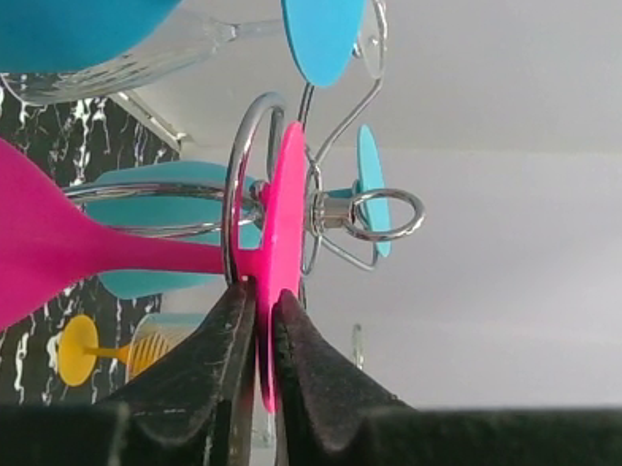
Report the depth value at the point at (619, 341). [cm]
77.2
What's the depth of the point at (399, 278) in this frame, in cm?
84.9
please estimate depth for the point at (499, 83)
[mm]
689
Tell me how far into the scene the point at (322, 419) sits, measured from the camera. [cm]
7.3
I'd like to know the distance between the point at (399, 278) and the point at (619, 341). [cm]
27.3
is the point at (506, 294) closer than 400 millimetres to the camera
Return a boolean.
False
